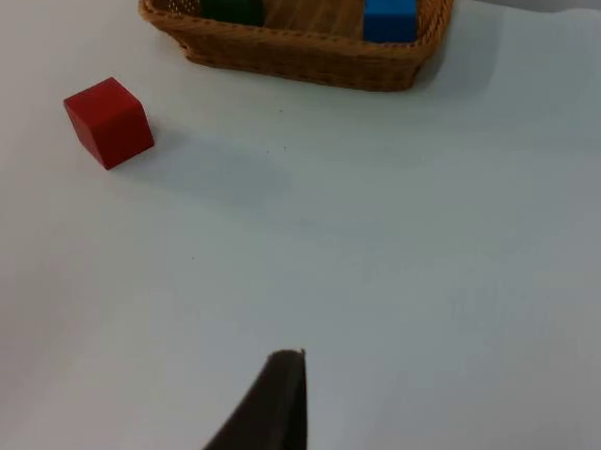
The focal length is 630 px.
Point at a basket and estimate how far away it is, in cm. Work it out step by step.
Location: (303, 58)
Edge pixels: (150, 22), (448, 22)
Apparent span = 448 - 150 = 298 px
Actual span ≈ 27.5 cm
Distance = focal length * actual span / apparent span = 630 * 27.5 / 298 = 58.1 cm
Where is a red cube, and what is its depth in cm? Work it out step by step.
Location: (108, 123)
Edge pixels: (92, 86), (128, 158)
Apparent span = sqrt((128 - 92)^2 + (158 - 86)^2) = 80 px
Actual span ≈ 6.7 cm
Distance = focal length * actual span / apparent span = 630 * 6.7 / 80 = 52.8 cm
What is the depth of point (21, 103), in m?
0.616
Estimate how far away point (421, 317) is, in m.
0.451
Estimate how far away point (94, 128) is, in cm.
52.2
